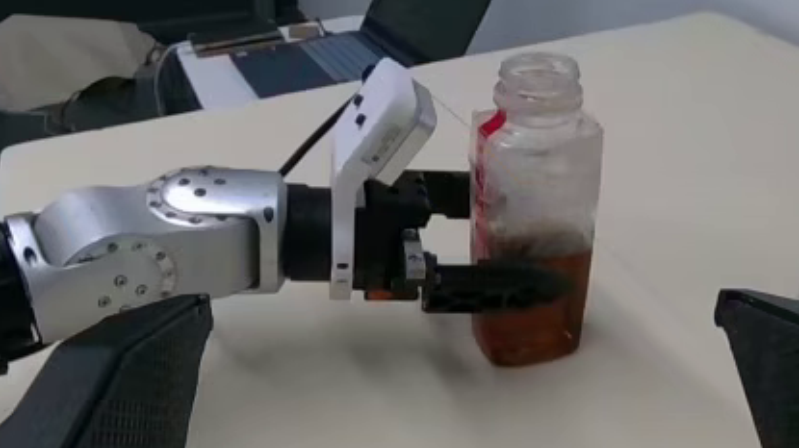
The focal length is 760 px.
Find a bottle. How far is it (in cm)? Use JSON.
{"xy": [538, 149], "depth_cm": 32.0}
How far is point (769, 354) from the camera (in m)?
0.091
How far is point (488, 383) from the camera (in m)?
0.382
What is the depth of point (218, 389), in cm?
38.5
